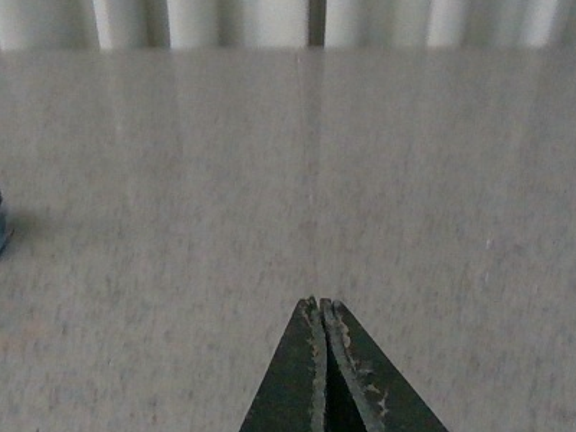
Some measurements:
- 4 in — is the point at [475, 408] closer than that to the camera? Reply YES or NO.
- NO.
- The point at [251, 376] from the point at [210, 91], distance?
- Approx. 13.2 in.
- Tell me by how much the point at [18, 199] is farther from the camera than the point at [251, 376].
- Approx. 4.4 in.
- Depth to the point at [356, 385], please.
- Approx. 3.0 in.
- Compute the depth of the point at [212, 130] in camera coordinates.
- Approx. 18.6 in.
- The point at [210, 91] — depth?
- Approx. 21.2 in.
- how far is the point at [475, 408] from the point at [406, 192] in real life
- Approx. 6.8 in.
